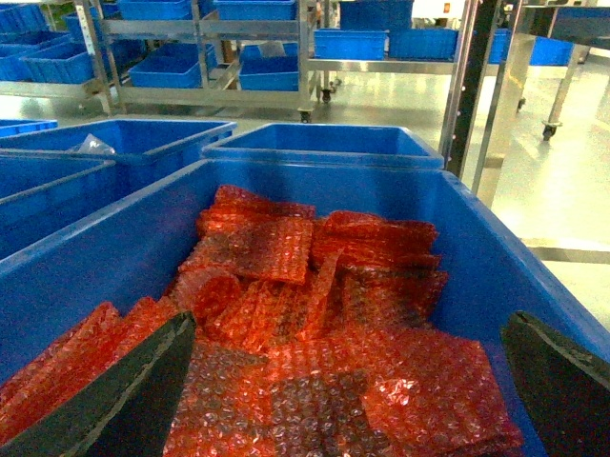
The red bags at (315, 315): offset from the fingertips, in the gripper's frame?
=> Left: 0.8cm, down: 15.1cm and forward: 17.1cm.
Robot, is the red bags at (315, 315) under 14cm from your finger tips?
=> No.
